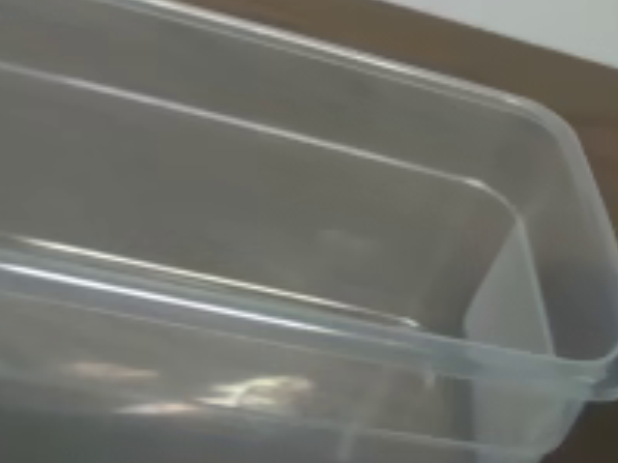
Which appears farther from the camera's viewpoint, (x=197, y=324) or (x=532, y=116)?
(x=532, y=116)

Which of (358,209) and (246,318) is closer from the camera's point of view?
(246,318)

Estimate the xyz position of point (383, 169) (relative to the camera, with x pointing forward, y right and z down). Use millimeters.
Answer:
(338, 26, -21)

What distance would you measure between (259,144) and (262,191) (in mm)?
18

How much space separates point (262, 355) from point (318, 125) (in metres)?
0.121

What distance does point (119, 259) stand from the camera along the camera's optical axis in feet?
1.202

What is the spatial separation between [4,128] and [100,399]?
0.130m

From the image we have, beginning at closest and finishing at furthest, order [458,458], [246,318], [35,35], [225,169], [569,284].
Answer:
[246,318]
[458,458]
[569,284]
[35,35]
[225,169]

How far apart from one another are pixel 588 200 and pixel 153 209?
148 mm

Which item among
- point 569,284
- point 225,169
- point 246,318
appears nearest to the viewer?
point 246,318

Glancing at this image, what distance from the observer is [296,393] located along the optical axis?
236mm

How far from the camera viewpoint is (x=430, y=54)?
56.2cm

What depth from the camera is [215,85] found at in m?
0.325

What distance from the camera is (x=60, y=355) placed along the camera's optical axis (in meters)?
0.230

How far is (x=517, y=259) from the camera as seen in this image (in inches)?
12.31

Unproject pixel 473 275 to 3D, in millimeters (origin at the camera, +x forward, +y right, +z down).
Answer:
(339, 56, 15)

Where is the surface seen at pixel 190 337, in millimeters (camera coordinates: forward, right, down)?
(223, -24, 22)

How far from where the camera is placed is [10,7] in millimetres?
312

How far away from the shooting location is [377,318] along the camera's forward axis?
1.210 feet

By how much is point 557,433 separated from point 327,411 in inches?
2.23

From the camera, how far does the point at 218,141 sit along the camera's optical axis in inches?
13.18

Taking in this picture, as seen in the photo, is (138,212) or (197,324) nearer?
(197,324)

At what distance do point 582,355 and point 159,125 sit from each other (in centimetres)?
15.7
